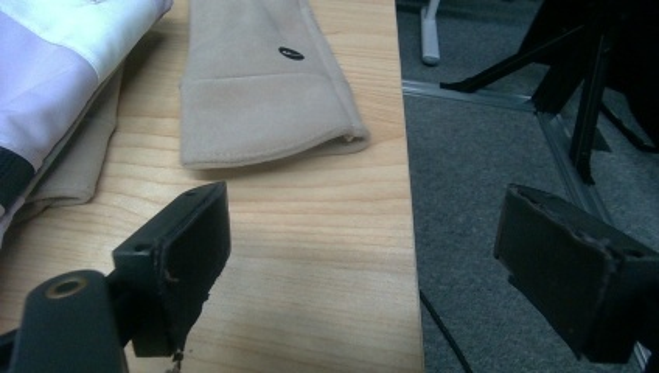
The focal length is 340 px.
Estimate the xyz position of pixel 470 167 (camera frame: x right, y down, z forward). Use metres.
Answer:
(0.445, -0.060, 1.063)

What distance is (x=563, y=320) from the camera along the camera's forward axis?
0.231 ft

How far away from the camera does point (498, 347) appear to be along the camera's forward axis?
725 millimetres

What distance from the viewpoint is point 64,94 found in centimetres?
12.9

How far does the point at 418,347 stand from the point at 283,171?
3.46 inches

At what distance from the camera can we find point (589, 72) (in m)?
0.880

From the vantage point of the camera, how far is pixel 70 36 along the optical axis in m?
0.143

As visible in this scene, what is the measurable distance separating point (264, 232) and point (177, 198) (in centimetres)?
5.1

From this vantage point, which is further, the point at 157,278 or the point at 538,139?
the point at 538,139

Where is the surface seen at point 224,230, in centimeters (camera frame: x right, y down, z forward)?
(-2.7, 1.2, 8.8)

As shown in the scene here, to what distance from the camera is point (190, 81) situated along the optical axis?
0.538 feet

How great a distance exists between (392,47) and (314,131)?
126 millimetres

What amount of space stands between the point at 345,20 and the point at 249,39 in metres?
0.096

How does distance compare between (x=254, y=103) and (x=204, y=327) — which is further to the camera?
(x=254, y=103)

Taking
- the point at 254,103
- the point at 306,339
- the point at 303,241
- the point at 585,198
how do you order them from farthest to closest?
the point at 585,198
the point at 254,103
the point at 303,241
the point at 306,339

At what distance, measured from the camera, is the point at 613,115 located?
1134mm

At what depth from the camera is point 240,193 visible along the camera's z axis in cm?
14.2

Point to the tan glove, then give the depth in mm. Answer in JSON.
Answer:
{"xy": [260, 94], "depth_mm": 159}
